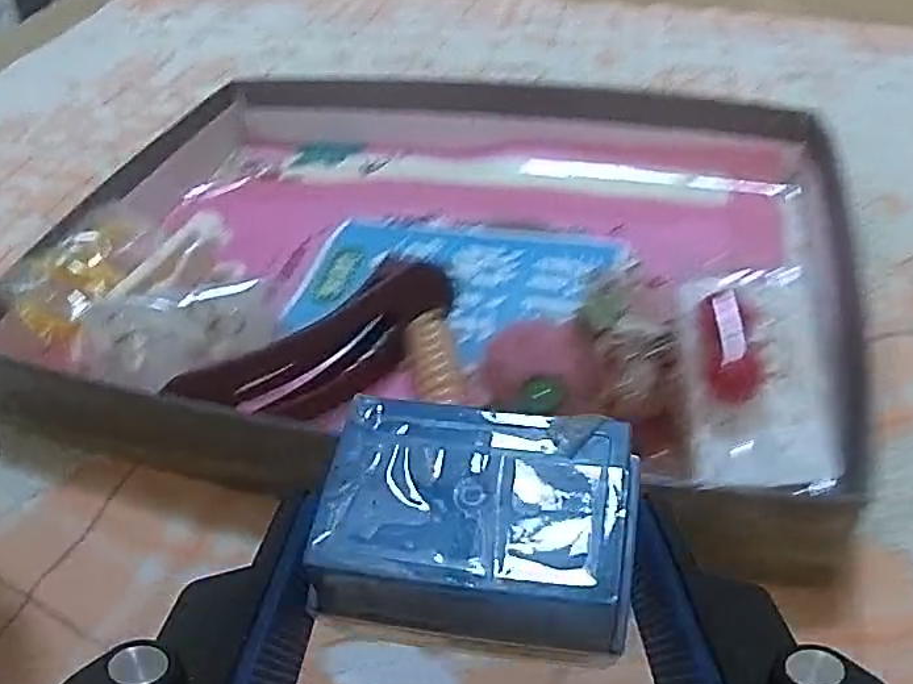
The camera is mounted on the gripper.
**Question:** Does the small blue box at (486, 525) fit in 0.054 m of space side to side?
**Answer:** yes

